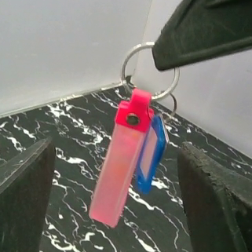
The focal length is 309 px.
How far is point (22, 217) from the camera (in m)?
0.102
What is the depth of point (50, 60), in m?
0.661
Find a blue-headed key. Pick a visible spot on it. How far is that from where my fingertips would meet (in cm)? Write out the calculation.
Where the fingertips would meet: at (114, 150), depth ≈ 14.9 cm
Blue-headed key: at (152, 157), depth ≈ 16.5 cm
Forward = object depth - fingertip depth = 16.5 - 14.9 = 1.6 cm
Right of the fingertips ≈ 2.0 cm
Down from the fingertips ≈ 0.6 cm
Straight-line distance = √(forward² + right² + down²) = √(1.6² + 2.0² + 0.6²) = 2.6 cm
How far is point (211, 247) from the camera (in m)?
0.095
